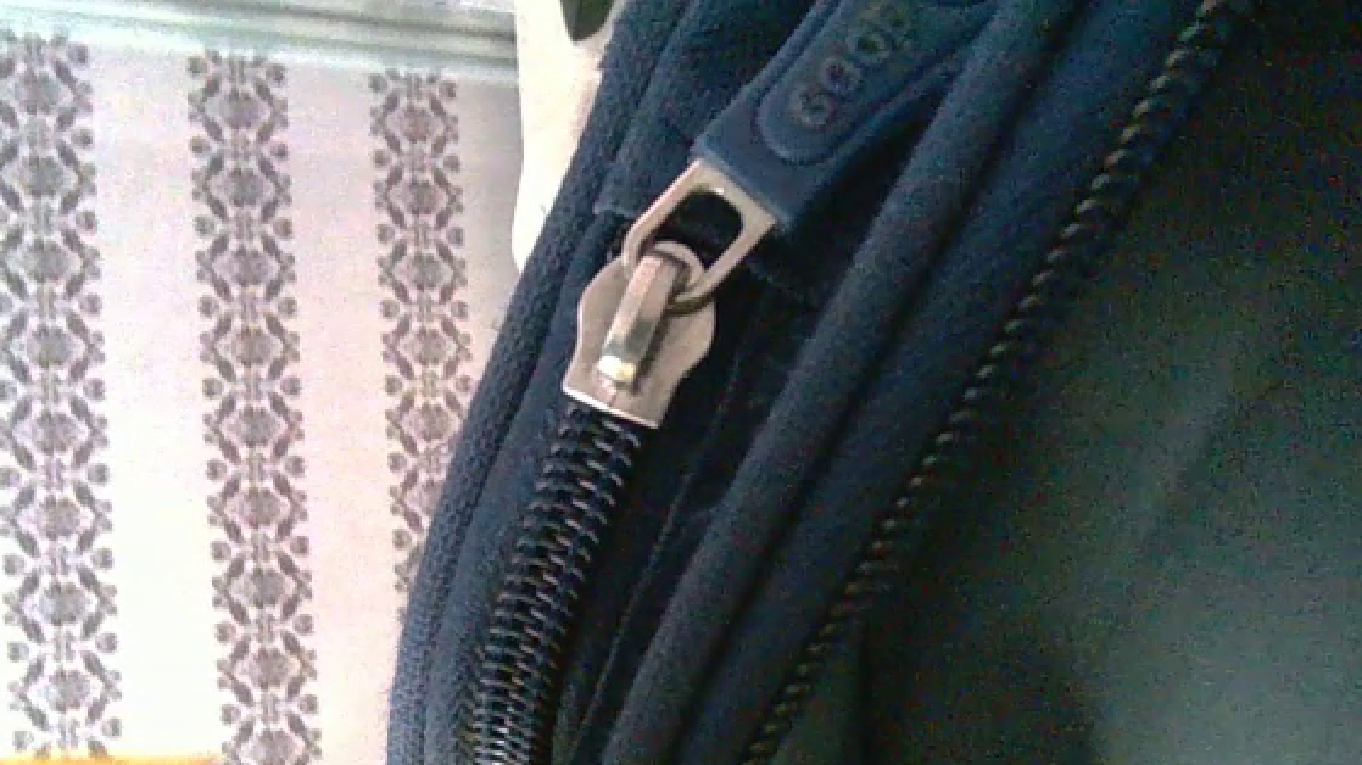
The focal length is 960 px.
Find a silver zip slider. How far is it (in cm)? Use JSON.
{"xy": [644, 315], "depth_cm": 8.2}
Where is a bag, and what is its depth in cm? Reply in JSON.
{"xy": [878, 135], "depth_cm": 7.5}
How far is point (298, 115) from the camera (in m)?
0.729
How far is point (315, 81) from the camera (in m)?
0.734
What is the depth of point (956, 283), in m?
0.066
